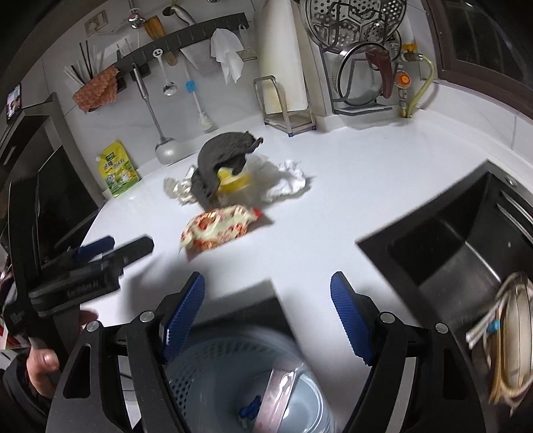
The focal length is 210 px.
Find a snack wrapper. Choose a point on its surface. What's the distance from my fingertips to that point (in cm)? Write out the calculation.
Where the fingertips would meet: pixel (269, 283), depth ≈ 12.9 cm
Snack wrapper: pixel (208, 230), depth ≈ 24.6 cm
Ahead = object depth − fingertip depth = 24.6 − 12.9 = 11.7 cm
Right of the fingertips ≈ -7.4 cm
Down from the fingertips ≈ -3.2 cm
Straight-line distance = √(ahead² + right² + down²) = √(11.7² + (-7.4)² + (-3.2)²) = 14.2 cm
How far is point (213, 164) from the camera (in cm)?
21.4
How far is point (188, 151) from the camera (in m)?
0.613
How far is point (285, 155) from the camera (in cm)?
40.7
